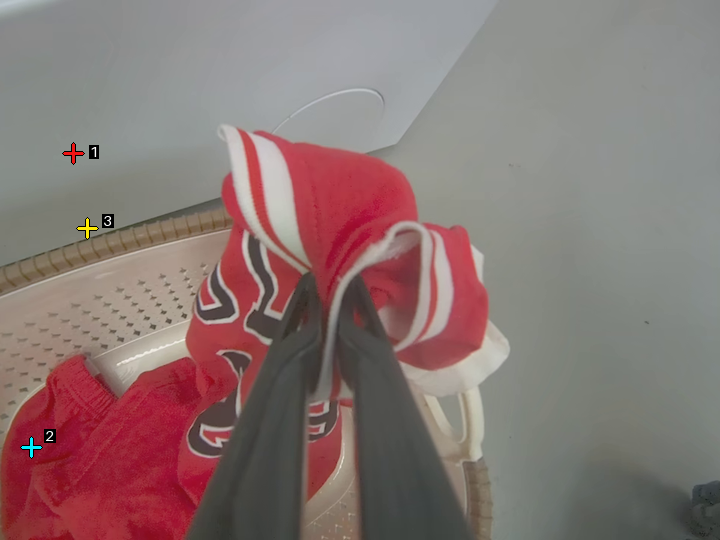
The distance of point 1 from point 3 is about 10.5cm.
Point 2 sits 23.2cm from the camera.
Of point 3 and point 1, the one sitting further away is point 3.
